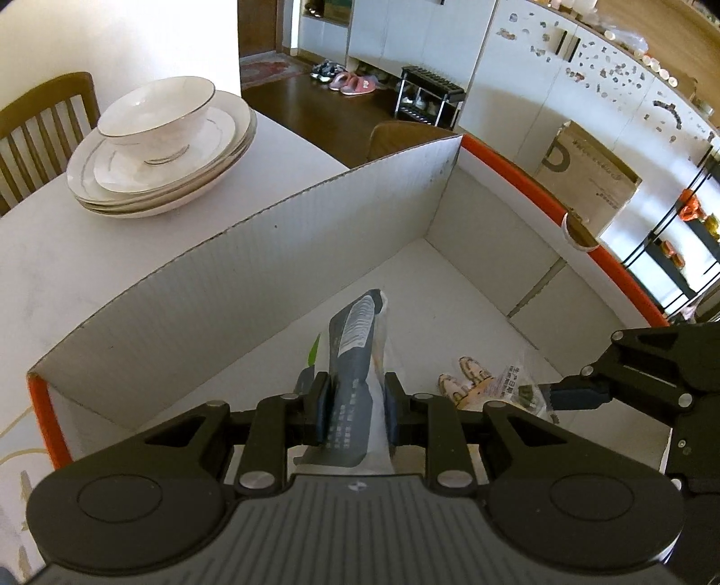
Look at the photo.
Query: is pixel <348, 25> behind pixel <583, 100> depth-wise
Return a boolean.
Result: true
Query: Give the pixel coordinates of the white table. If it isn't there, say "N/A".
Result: <90, 251>
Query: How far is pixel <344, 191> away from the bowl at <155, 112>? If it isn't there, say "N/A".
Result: 0.233 m
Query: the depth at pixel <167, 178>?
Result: 0.254 m
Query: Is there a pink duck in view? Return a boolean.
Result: false
